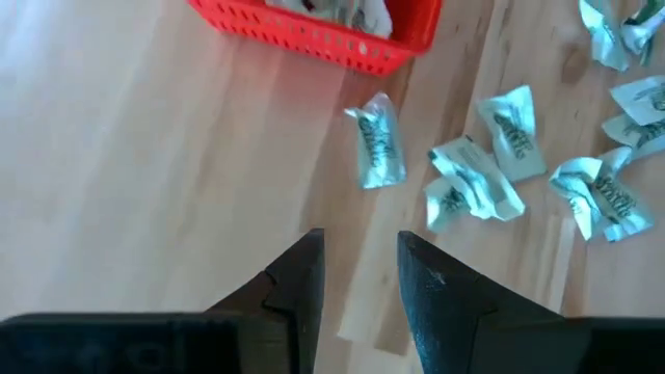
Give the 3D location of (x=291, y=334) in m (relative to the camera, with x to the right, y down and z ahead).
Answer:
(-0.008, 0.027, 0.063)

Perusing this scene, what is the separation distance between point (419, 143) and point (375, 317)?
11.6cm

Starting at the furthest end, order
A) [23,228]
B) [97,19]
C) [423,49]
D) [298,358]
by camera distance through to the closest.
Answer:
[97,19], [23,228], [423,49], [298,358]

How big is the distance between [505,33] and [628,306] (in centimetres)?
20.3

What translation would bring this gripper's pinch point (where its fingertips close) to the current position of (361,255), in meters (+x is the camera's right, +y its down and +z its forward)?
(0.006, 0.022, 0.106)

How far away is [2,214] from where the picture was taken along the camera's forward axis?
209mm

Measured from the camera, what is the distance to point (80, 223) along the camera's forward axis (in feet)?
0.689

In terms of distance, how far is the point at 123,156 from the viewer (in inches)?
8.55

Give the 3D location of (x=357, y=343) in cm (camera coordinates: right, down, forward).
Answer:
(1.4, 9.4, 20.7)

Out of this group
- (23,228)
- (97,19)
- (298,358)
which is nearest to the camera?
(298,358)

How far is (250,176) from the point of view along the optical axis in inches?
8.63

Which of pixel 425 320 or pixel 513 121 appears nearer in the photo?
pixel 425 320

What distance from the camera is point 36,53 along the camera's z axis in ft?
0.736

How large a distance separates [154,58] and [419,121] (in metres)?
0.186

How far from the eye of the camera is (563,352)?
1.67 inches

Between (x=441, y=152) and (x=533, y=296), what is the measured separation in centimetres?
11.1

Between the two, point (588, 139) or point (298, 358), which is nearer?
point (298, 358)

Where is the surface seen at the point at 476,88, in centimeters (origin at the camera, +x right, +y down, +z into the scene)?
(9.9, -7.1, 23.5)

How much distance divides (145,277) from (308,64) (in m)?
0.174

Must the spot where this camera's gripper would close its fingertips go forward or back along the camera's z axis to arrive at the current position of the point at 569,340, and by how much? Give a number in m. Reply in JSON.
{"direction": "back", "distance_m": 0.068}

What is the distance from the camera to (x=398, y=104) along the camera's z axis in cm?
23.0

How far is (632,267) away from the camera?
221 millimetres

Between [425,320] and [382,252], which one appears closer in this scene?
[425,320]

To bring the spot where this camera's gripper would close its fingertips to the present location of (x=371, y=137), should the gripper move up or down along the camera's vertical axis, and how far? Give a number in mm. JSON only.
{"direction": "up", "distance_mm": 54}

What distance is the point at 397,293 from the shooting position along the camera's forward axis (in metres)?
0.213

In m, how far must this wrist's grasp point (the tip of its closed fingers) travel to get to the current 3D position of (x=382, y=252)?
0.110

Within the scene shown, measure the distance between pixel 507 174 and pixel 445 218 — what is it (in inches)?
2.06
